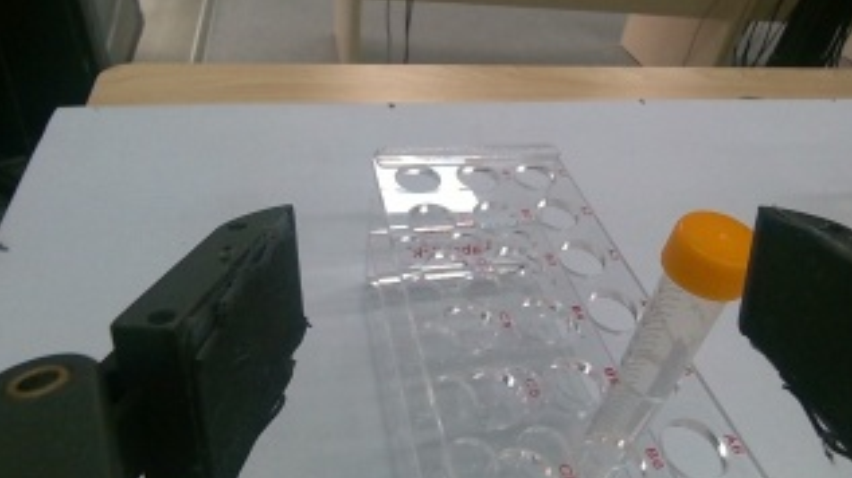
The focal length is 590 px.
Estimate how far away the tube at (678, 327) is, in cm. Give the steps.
Actual size ≈ 6.6 cm
Edge pixels: (623, 458), (726, 215)
Size in the image = √((726 − 623)² + (458 − 215)²) = 264 px
Distance = focal length × actual size ÷ size in the image = 590 × 6.6 ÷ 264 = 14.8 cm
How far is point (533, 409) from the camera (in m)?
0.15
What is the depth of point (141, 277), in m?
0.26
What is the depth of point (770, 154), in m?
0.42
